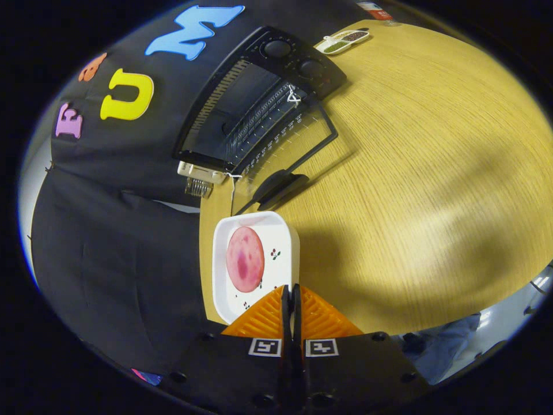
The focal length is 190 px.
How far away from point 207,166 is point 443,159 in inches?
16.20

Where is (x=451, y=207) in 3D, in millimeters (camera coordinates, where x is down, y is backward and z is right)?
(-2, -113, 153)

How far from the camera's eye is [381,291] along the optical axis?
155 millimetres

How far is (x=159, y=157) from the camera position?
815 mm

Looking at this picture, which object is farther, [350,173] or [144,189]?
[144,189]

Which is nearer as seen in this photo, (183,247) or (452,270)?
(452,270)

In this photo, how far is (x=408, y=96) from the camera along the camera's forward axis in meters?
0.150

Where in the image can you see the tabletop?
[429, 173]

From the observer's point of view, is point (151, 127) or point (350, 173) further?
point (151, 127)

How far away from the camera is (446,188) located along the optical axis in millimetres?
120

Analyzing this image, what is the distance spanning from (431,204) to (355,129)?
0.497ft

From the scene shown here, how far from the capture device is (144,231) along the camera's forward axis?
80.0 centimetres

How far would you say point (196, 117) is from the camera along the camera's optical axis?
0.269 m

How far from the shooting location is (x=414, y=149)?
0.494 feet

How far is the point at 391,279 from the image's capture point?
149 millimetres

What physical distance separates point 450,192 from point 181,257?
3.295 ft

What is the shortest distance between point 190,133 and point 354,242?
348 mm

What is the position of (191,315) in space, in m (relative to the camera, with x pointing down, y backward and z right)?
(0.563, -0.675, -0.415)
